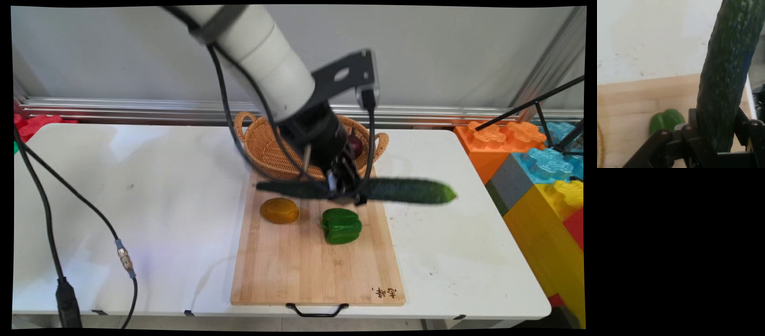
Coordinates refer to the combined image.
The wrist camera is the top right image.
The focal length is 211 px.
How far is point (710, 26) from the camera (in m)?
0.478
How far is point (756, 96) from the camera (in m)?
0.893
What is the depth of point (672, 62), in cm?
45.9
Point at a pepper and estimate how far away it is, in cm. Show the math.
Location: (666, 120)
Edge pixels: (649, 124), (683, 117)
Apparent size = √((683 - 649)² + (124 - 117)²) = 35 px
True size ≈ 6.3 cm
Depth = focal length · true size / apparent size = 211 · 6.3 / 35 = 38.0 cm
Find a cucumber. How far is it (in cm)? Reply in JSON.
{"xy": [731, 77], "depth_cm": 14.6}
